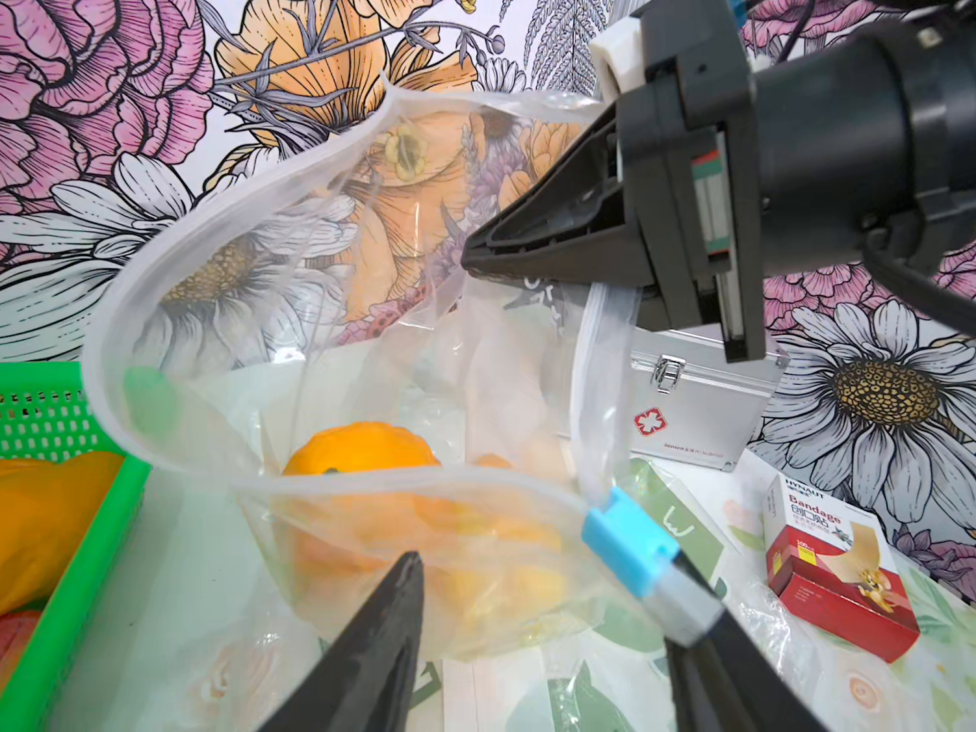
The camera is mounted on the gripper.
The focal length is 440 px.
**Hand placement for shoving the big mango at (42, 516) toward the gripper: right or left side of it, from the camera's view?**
Left.

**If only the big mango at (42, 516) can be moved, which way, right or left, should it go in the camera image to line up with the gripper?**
Right.

